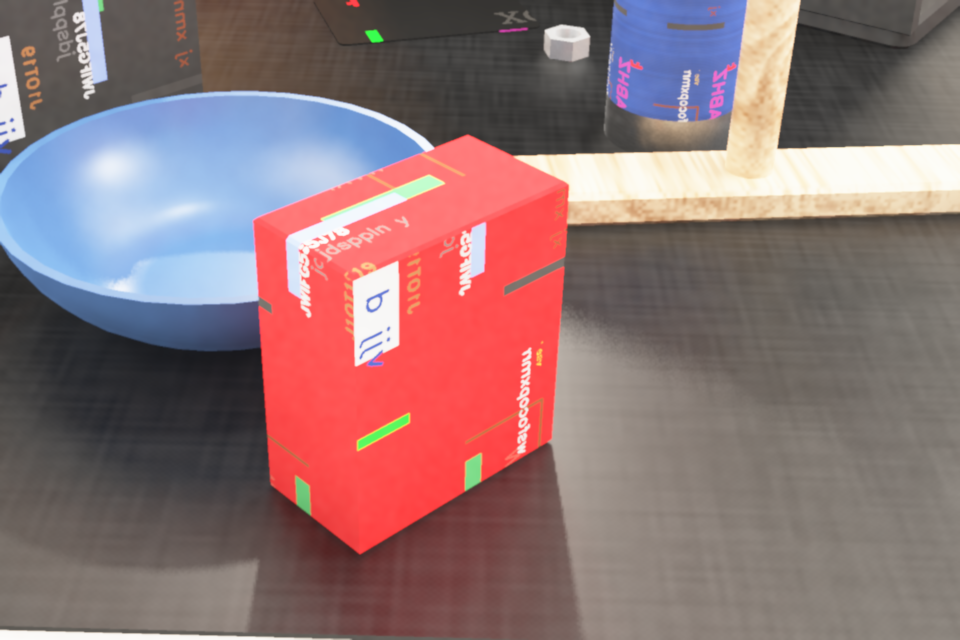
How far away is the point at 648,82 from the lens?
472 mm

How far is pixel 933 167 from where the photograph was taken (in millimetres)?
459

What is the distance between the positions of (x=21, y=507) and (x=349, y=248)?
106mm

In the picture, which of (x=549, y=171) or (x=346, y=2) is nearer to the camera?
(x=549, y=171)

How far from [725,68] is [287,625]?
26.1 centimetres

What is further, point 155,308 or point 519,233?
point 155,308

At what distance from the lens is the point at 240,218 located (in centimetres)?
43.3

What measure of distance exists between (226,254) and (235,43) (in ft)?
0.575

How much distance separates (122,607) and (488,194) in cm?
11.8

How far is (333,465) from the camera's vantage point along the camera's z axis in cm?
30.7

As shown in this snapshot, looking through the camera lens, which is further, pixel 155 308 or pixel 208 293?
pixel 208 293

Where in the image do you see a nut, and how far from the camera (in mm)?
[566, 43], 553 mm

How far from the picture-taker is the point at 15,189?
389 mm

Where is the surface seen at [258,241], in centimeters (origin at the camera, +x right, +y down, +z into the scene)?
(-4.7, -1.6, 29.5)

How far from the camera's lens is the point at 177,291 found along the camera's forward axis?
15.63 inches

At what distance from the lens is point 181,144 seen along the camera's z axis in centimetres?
43.6

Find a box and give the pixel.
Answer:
[410, 334]

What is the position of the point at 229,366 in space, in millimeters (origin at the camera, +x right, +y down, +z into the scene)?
(-67, 12, 374)

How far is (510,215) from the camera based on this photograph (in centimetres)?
30.1
